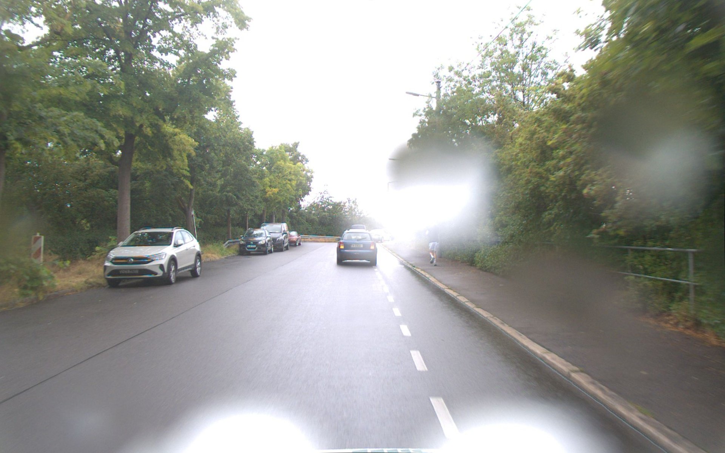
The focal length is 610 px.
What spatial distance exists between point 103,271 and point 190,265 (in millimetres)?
2457

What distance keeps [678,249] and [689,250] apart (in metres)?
0.65

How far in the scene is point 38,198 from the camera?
873 inches

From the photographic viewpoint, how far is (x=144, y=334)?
854 centimetres

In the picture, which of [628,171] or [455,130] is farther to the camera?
[455,130]

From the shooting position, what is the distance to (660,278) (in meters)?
9.52

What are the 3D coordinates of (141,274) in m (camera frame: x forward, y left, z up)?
(16.08, 5.99, -1.30)

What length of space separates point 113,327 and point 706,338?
27.4ft

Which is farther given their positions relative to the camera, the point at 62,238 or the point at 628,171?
the point at 62,238

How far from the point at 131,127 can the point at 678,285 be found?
15.7m

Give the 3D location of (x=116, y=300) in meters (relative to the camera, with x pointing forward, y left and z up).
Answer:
(13.14, 5.42, -1.60)

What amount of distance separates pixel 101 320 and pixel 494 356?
21.2ft

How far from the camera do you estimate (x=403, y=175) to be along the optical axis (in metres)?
43.0

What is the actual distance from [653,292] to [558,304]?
7.71 feet

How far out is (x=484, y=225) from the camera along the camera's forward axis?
895 inches

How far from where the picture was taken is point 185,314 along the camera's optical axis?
1037cm

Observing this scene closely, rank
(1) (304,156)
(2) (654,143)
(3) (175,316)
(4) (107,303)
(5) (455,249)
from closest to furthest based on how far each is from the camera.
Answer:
(2) (654,143) < (3) (175,316) < (4) (107,303) < (5) (455,249) < (1) (304,156)

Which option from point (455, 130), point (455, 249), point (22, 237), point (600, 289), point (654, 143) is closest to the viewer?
point (654, 143)

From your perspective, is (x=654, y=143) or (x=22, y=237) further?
(x=22, y=237)

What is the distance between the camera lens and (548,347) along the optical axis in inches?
303

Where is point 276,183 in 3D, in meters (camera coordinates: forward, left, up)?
(50.90, 7.64, 3.13)

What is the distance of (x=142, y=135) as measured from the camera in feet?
66.9

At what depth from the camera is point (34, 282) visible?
13549mm
